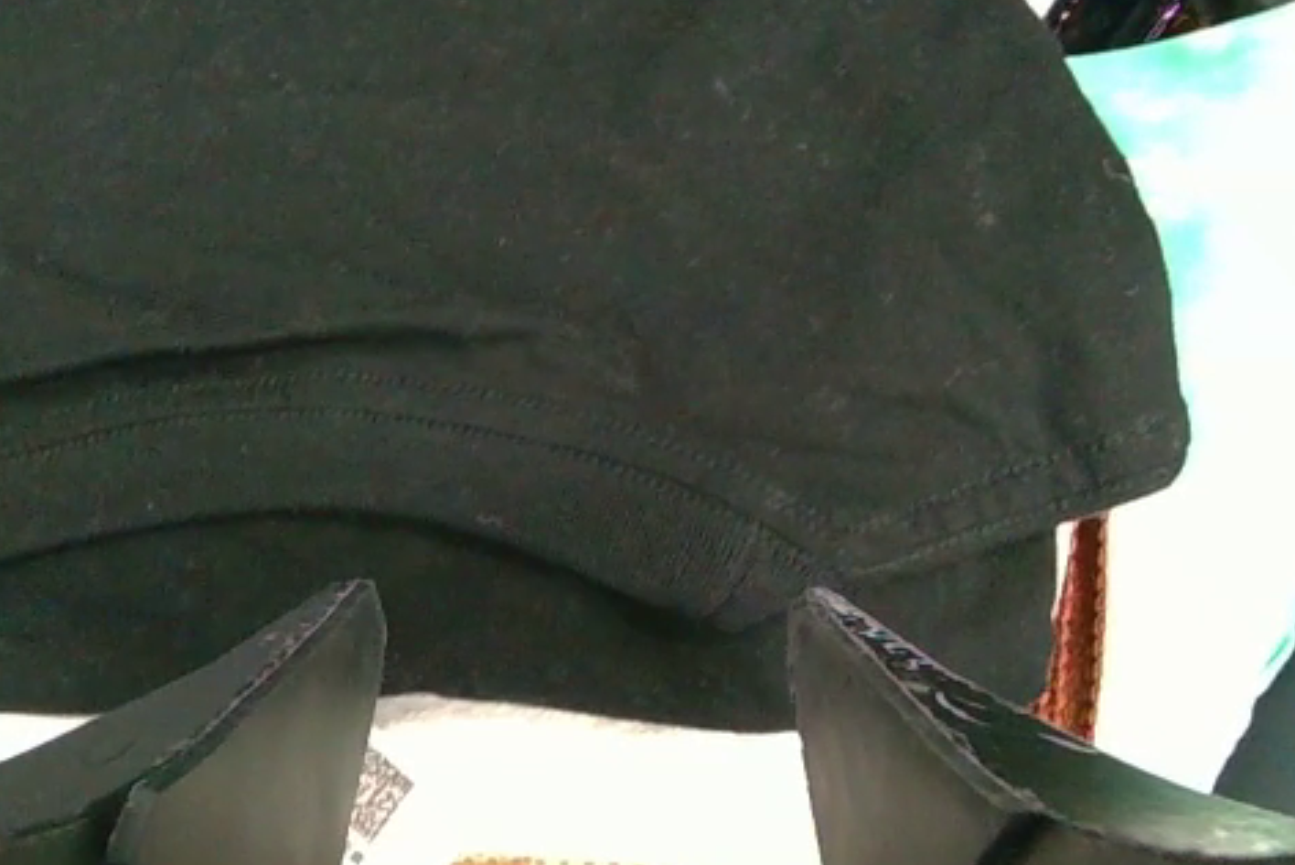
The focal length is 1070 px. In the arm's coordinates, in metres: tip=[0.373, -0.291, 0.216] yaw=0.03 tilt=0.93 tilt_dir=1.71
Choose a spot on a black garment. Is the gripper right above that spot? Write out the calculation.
Black garment: at (624, 199)
Spot straight below the gripper: (609, 602)
Gap right in the picture ≈ 0.001 m
Gap up in the picture ≈ 0.072 m
Picture right, in the arm's axes = (cos(yaw), sin(yaw)) = (cos(0.03), sin(0.03)) = (1.000, 0.030)
Picture up, in the arm's axes = (-sin(yaw), cos(yaw)) = (-0.030, 1.000)
Move = gap right × picture right + gap up × picture up = 0.001 × (1.000, 0.030) + 0.072 × (-0.030, 1.000) = (-0.001, 0.072) m
New position = tip + move = (0.373, -0.291) + (-0.001, 0.072) = (0.372, -0.219) m
Length of the move = √((-0.001)² + 0.072²) = 0.072 m
Lined up (within 0.02 m)? 0.072 ≥ 0.02, so no
